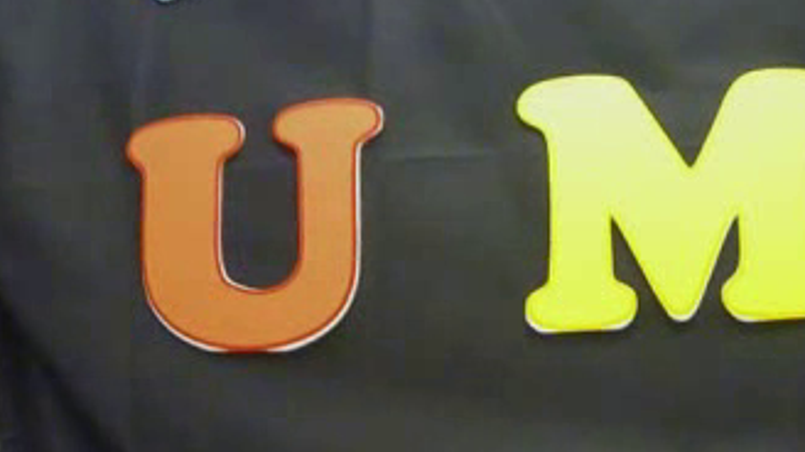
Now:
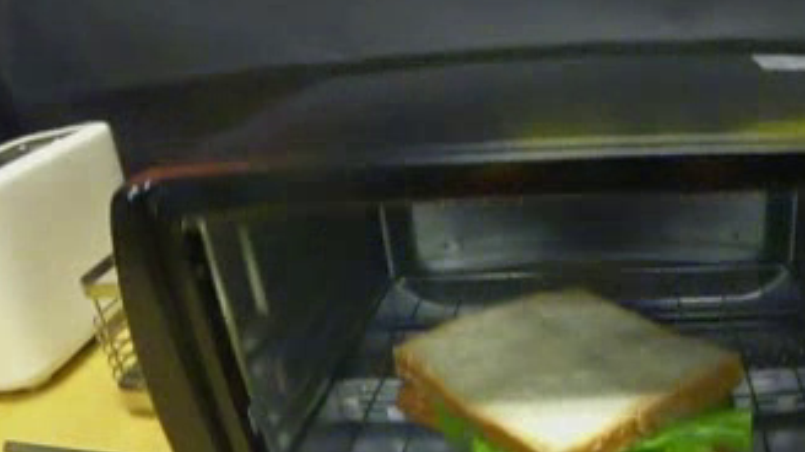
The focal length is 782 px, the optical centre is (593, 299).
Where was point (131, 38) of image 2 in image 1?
[239, 436]
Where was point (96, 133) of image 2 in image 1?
out of view
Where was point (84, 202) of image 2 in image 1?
out of view
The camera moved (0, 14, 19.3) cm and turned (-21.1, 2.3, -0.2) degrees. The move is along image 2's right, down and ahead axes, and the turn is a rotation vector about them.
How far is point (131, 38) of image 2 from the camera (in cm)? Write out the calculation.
In image 1: (239, 436)
Lens distortion: too large to triangulate
Depth by eye ≈ 57.8 cm
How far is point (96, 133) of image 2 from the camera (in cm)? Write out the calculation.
In image 1: out of view, so can't triangulate
Depth by eye ≈ 52.8 cm
